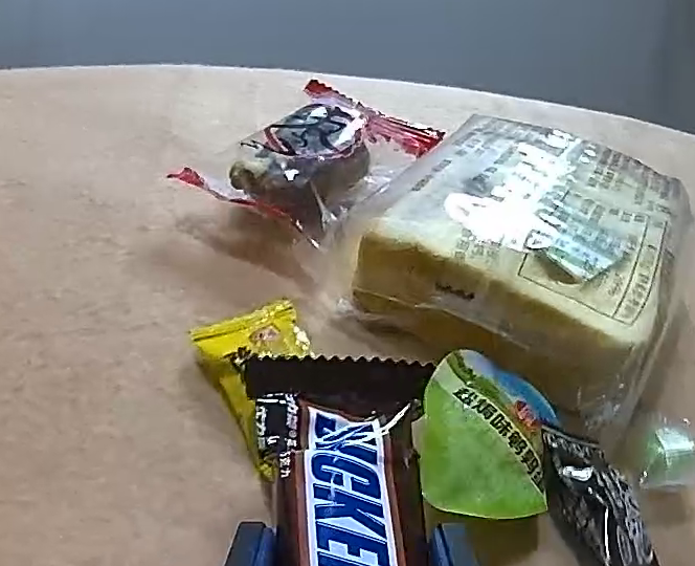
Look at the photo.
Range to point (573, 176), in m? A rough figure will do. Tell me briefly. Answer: From the lens, point (573, 176) is about 0.20 m away.
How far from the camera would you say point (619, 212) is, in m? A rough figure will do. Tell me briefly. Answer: From the lens, point (619, 212) is about 0.19 m away.
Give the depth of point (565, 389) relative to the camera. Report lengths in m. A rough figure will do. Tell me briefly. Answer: Point (565, 389) sits 0.16 m from the camera.
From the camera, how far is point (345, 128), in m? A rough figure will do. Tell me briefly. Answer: Looking through the camera, point (345, 128) is about 0.21 m away.
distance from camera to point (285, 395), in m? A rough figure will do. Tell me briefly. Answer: The distance from the camera to point (285, 395) is 0.14 m.
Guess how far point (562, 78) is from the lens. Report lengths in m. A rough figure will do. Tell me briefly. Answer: Point (562, 78) lies at roughly 0.78 m from the camera.
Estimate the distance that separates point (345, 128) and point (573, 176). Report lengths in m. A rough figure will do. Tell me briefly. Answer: As the crow flies, point (345, 128) to point (573, 176) is 0.08 m.
